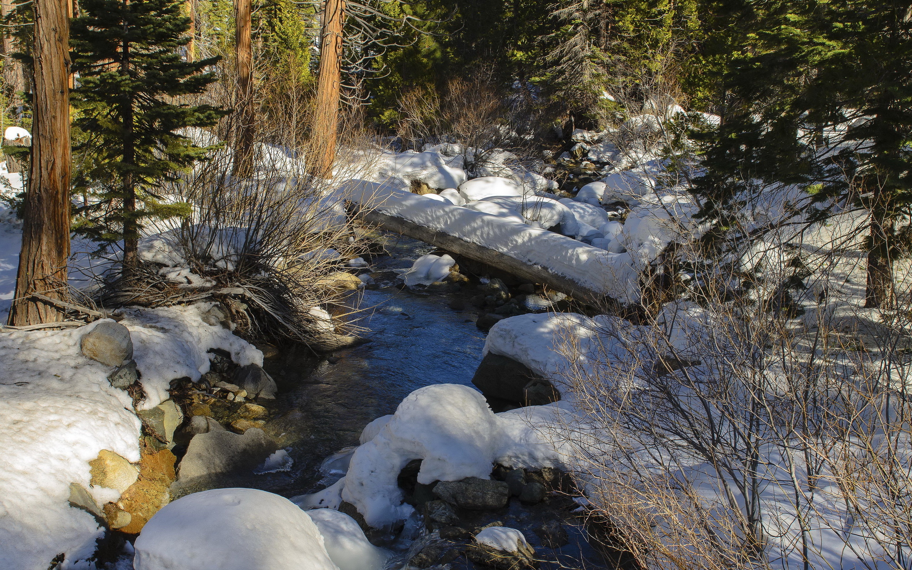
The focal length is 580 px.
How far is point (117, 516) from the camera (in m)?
4.06
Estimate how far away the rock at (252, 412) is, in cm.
610.2
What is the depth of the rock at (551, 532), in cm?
422.5
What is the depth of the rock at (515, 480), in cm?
473.8
